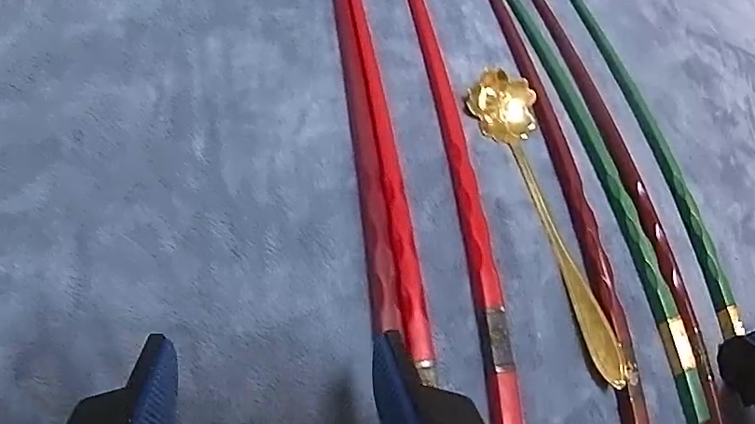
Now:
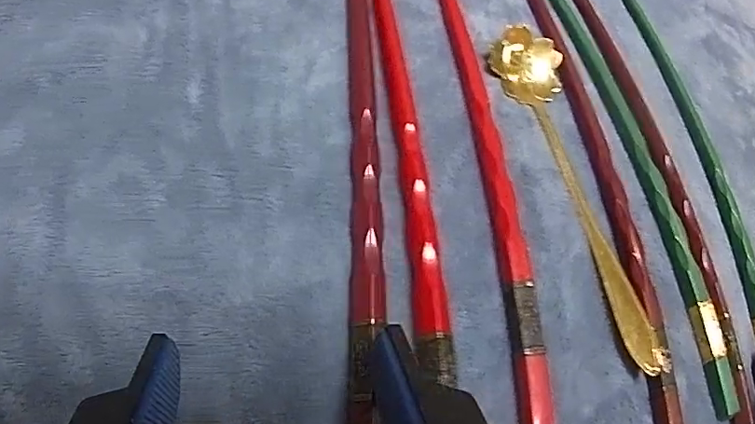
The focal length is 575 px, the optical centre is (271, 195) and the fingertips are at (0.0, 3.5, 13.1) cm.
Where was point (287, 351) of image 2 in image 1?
[284, 373]
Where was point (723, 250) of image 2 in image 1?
[693, 268]
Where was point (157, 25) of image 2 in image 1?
[165, 85]
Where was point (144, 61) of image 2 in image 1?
[154, 118]
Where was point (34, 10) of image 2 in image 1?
[53, 72]
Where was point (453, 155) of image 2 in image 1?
[432, 194]
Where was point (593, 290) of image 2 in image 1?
[563, 311]
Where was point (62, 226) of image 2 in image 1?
[87, 269]
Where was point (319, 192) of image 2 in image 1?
[310, 233]
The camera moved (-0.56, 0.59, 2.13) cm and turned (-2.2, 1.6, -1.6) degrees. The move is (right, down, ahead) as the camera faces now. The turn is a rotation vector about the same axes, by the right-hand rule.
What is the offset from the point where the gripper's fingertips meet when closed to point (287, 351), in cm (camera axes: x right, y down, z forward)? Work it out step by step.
Same point in image 1: (284, 373)
Lens distortion: small
Corrected for the turn = (284, 373) rotated by (2.2, -1.6, 1.6) degrees = (263, 349)
Disparity in x = 263 − 287 = -24 px
Pixels from centre = 263 − 271 = -8 px
Depth = (focal length × move right − pixels from centre × move ahead) ÷ disparity = (575 × (-0.56) − (-8) × 2.13) ÷ (-24) = (-322 − (-17.04)) ÷ (-24) = -304.96 ÷ (-24) = 12.7 cm
Right of the camera = (x − centre x) × depth ÷ focal length = (287 − 271) × 12.7 ÷ 575 = 0.4 cm
Down from the camera = (y − centre y) × depth ÷ focal length = (351 − 195) × 12.7 ÷ 575 = 3.4 cm
Offset = (right, down, depth) − fingertips = (0.4, 3.4, 12.7) − (0.0, 3.5, 13.1) = (0.4, -0.1, -0.4) cm
Is that point where the fingertips would close? yes
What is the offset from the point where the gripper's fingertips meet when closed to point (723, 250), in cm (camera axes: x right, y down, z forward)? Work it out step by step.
Same point in image 1: (693, 268)
Lens distortion: too large to triangulate
Depth by eye ≈ 15.9 cm
Right of the camera ≈ 16.3 cm
Down from the camera ≈ 2.0 cm
Offset = (right, down, depth) − fingertips = (16.3, 2.0, 15.9) − (0.0, 3.5, 13.1) = (16.3, -1.5, 2.8) cm
Is that point where the fingertips would close? no
